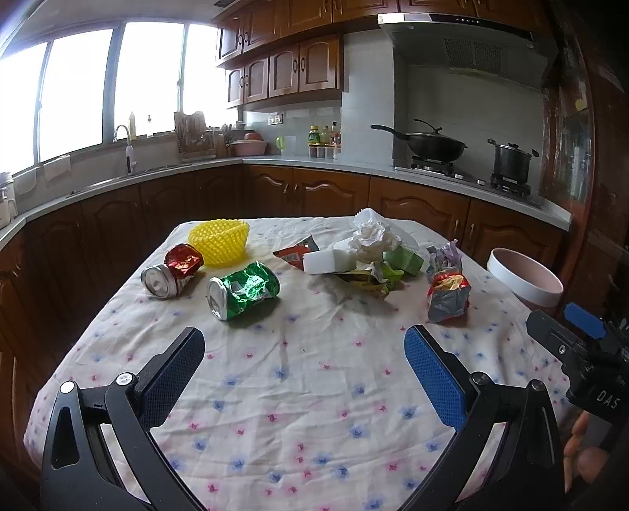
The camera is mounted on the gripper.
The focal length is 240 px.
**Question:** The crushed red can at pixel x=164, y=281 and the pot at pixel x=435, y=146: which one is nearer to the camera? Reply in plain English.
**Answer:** When the crushed red can at pixel x=164, y=281 and the pot at pixel x=435, y=146 are compared by distance to the camera, the closer is the crushed red can.

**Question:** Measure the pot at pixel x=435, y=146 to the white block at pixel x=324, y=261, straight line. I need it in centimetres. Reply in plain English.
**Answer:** Measured in 3D, the distance from the pot at pixel x=435, y=146 to the white block at pixel x=324, y=261 is 104.7 centimetres.

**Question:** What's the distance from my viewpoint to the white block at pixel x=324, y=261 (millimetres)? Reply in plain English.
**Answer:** Relative to the camera, the white block at pixel x=324, y=261 sits at a depth of 319 millimetres.

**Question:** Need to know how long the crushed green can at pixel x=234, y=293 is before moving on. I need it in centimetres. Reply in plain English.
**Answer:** At its longest, the crushed green can at pixel x=234, y=293 measures roughly 9.1 centimetres.

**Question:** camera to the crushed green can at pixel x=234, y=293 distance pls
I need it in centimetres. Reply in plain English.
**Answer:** In this image, the depth of the crushed green can at pixel x=234, y=293 is roughly 28.2 centimetres.

